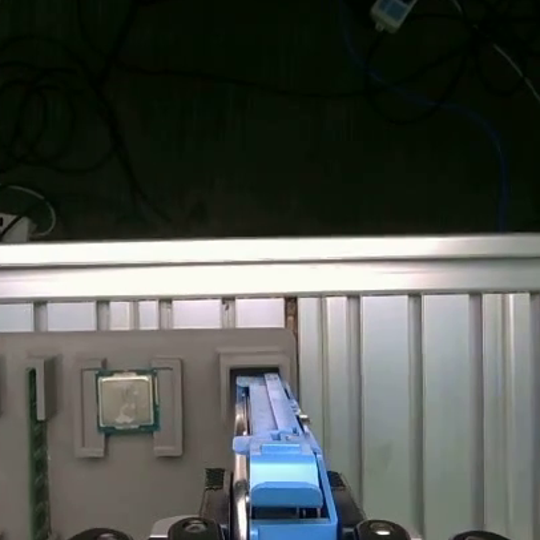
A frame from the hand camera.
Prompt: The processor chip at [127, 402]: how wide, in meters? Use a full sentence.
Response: For the processor chip at [127, 402], the width is 0.034 meters.

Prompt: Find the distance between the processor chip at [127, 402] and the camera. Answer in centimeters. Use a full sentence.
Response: Measured from the camera, the processor chip at [127, 402] is 31.5 centimeters away.

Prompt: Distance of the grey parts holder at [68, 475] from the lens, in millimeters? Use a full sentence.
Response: Relative to the camera, the grey parts holder at [68, 475] sits at a depth of 327 millimeters.

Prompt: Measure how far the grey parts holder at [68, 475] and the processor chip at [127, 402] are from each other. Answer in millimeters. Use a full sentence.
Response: The 3D distance between the grey parts holder at [68, 475] and the processor chip at [127, 402] comes to 63 millimeters.

